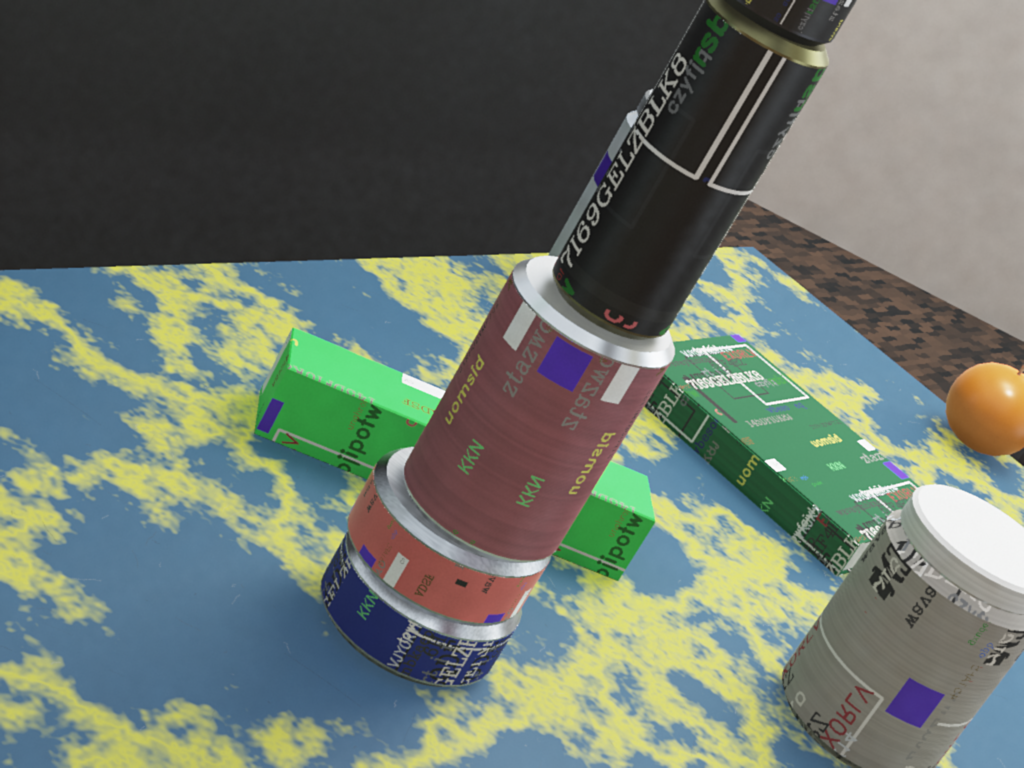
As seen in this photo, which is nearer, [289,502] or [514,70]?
[289,502]

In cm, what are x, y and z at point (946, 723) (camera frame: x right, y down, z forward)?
(20.6, 16.1, 96.8)

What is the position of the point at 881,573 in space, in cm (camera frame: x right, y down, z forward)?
(17.4, 8.9, 95.9)

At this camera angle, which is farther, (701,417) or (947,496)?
(701,417)

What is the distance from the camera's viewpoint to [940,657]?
946mm

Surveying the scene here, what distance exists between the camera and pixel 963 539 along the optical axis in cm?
94.9

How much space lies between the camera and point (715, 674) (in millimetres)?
995

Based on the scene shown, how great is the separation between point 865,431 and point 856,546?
8.94 inches

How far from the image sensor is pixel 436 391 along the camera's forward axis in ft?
3.318

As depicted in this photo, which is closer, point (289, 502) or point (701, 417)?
point (289, 502)

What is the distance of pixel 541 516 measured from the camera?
2.719ft

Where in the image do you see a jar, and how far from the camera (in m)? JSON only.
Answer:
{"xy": [913, 634], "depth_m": 0.947}

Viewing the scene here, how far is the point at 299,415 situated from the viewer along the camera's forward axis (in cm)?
97.1

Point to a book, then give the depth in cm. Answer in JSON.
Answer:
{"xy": [779, 447], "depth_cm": 120.1}

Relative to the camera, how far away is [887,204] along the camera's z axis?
455.2 cm

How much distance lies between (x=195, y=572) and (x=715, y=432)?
0.421 m

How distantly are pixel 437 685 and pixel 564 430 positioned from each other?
13.6cm

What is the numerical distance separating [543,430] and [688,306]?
1.974 ft

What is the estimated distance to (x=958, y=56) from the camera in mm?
4397
